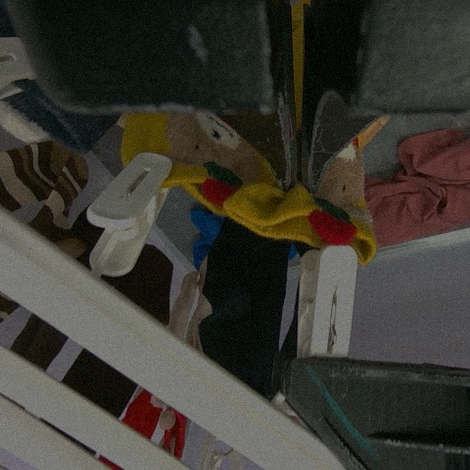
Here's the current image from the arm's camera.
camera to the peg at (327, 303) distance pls 0.136 m
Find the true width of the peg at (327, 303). 0.020 m
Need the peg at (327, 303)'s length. 0.039 m
